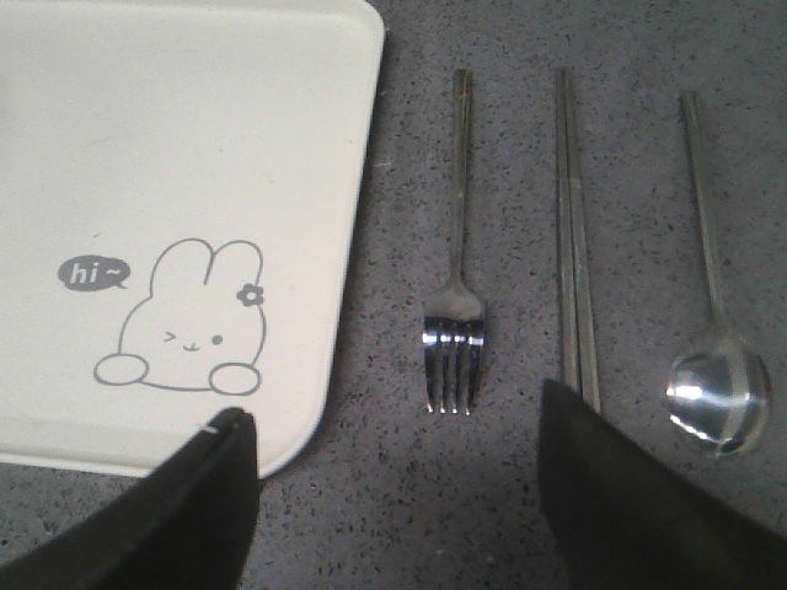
the tray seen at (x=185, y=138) left or right of hand: Left.
lateral correction for the spoon: Right.
the fork seen at (x=451, y=337) separation from fingertips: 13.0 cm.
the rabbit drawing distance to camera: 25.1 cm.
lateral correction for the rabbit drawing: Left.
Wrist-cam up/down from the gripper axis toward the tray: Up.
